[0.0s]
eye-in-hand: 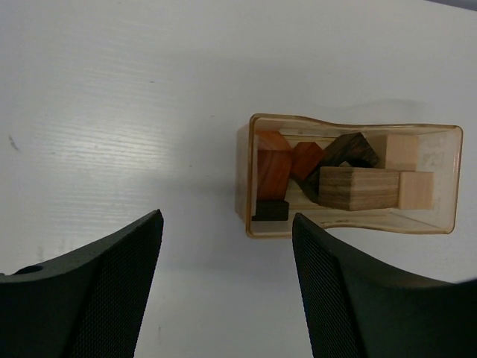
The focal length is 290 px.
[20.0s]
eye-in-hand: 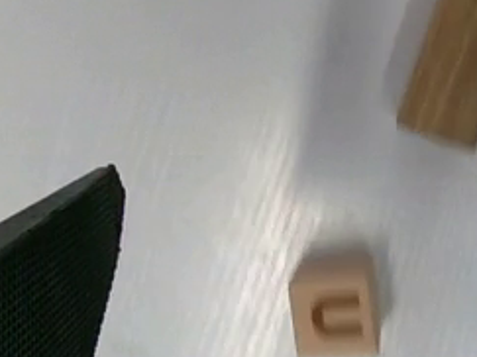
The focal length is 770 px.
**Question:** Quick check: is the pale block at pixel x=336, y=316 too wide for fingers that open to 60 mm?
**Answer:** no

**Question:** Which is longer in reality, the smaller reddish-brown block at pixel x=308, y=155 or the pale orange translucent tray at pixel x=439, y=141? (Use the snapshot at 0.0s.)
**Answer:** the pale orange translucent tray

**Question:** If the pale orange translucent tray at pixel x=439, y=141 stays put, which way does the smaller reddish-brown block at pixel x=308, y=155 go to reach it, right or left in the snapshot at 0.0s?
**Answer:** right

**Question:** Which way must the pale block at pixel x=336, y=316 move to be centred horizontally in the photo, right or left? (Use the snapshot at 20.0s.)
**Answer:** left

